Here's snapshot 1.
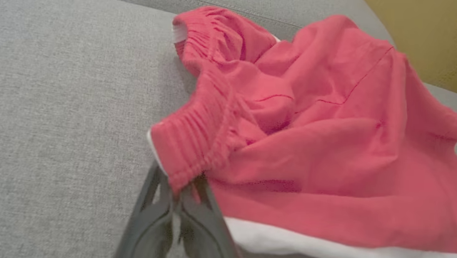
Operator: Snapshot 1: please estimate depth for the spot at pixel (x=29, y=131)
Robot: In camera coordinates, the spot at pixel (x=29, y=131) has a depth of 15 cm.
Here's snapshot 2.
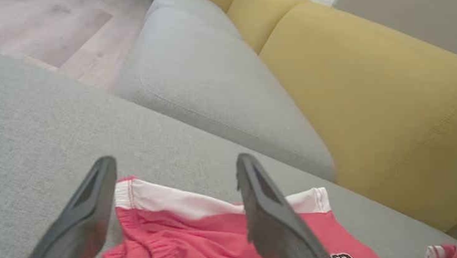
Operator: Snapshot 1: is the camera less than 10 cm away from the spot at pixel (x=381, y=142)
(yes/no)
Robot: No.
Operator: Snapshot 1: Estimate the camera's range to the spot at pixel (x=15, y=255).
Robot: The image puts the spot at pixel (x=15, y=255) at a depth of 11 cm.
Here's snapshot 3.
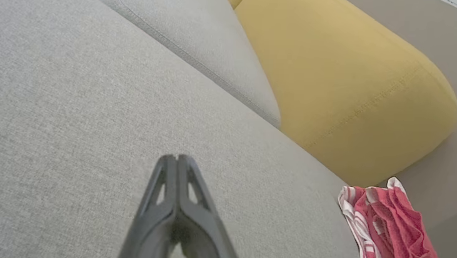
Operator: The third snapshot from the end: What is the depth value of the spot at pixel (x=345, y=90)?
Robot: By my estimate, the spot at pixel (x=345, y=90) is 23 cm from the camera.
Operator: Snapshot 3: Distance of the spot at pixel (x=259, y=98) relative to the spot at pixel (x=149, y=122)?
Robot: The vector from the spot at pixel (x=149, y=122) to the spot at pixel (x=259, y=98) has a length of 53 cm.
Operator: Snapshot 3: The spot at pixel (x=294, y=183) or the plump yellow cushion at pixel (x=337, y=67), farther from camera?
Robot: Between the spot at pixel (x=294, y=183) and the plump yellow cushion at pixel (x=337, y=67), the more distant from the lens is the plump yellow cushion at pixel (x=337, y=67).
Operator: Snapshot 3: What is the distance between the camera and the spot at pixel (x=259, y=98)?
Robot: The distance between the camera and the spot at pixel (x=259, y=98) comes out to 80 cm.
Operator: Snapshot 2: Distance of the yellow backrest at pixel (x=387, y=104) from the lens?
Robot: In camera coordinates, the yellow backrest at pixel (x=387, y=104) has a depth of 82 cm.
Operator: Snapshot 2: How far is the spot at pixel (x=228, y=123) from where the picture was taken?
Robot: Along the camera's viewing axis, the spot at pixel (x=228, y=123) is 67 cm out.
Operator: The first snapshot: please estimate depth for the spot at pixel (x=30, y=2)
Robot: The depth of the spot at pixel (x=30, y=2) is 24 cm.
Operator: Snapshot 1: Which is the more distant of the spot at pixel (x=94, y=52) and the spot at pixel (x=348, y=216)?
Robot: Between the spot at pixel (x=94, y=52) and the spot at pixel (x=348, y=216), the more distant from the lens is the spot at pixel (x=94, y=52).
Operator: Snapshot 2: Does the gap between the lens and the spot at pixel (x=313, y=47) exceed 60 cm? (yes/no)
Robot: Yes.
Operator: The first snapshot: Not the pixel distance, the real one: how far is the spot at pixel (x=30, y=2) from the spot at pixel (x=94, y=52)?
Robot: A string stretched from the spot at pixel (x=30, y=2) to the spot at pixel (x=94, y=52) would measure 9 cm.
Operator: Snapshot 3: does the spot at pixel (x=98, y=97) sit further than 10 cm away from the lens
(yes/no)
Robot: Yes.
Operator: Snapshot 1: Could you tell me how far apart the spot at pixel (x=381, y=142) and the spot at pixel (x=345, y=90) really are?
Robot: The direct distance between the spot at pixel (x=381, y=142) and the spot at pixel (x=345, y=90) works out to 4 cm.
